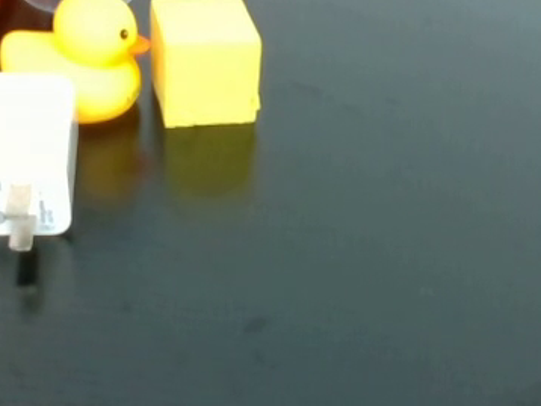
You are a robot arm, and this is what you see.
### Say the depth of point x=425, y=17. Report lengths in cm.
Its depth is about 47.5 cm.

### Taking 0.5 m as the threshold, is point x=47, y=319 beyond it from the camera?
No.

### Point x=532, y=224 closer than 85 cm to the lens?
Yes.

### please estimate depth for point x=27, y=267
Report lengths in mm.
Around 305 mm.

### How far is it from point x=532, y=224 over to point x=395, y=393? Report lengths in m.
Somewhere around 0.108 m.

